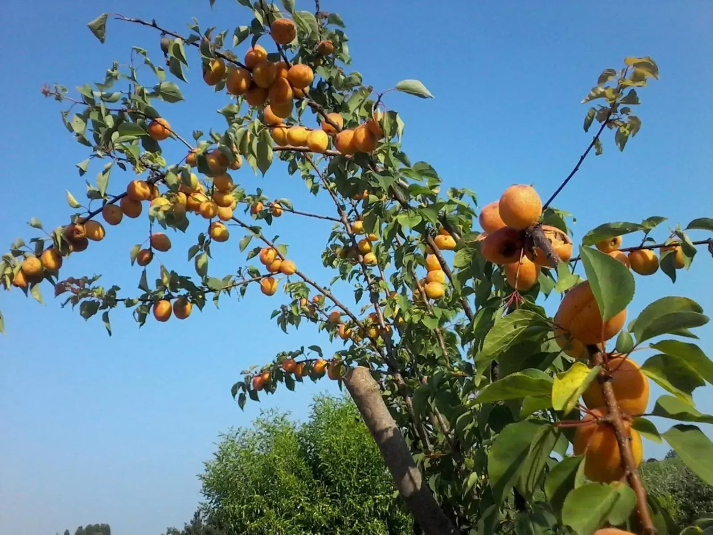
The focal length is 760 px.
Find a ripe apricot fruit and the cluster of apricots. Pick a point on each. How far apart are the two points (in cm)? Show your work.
Ripe apricot fruit: pixel (583, 322), depth: about 51.3 cm
Cluster of apricots: pixel (512, 235), depth: about 67.5 cm
Gap across the image: about 6.6 cm
Depth gap = 67.5 - 51.3 = 16.2 cm
Total distance = sqrt(gap across the image^2 + depth gap^2) = sqrt(6.6^2 + 16.2^2) = 17.5 cm
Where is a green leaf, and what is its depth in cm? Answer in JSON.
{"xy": [510, 455], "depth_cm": 51.1}
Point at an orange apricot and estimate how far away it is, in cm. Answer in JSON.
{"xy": [622, 387], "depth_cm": 50.6}
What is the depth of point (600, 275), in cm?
49.7
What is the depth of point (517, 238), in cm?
67.6
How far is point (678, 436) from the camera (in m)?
0.49
